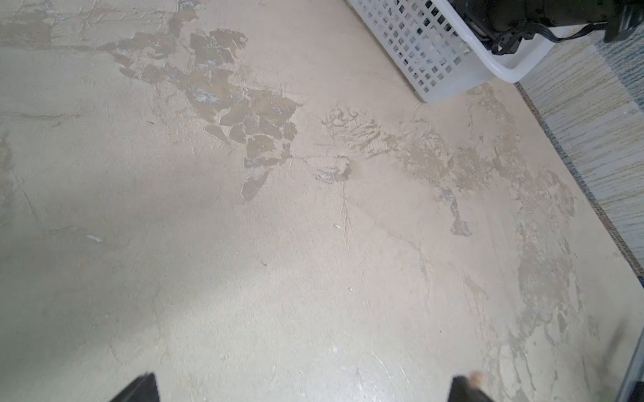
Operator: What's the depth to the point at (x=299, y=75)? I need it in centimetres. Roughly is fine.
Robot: Its depth is about 33cm.
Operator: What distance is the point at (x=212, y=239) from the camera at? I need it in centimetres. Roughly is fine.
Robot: The camera is 23cm from the point at (x=212, y=239).
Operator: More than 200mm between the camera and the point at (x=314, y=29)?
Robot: Yes
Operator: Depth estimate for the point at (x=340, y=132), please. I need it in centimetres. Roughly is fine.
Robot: 33cm from the camera.
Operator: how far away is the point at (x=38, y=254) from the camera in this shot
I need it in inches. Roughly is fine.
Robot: Roughly 7in from the viewpoint.
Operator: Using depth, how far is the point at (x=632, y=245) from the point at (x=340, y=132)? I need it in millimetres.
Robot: Looks like 578mm.
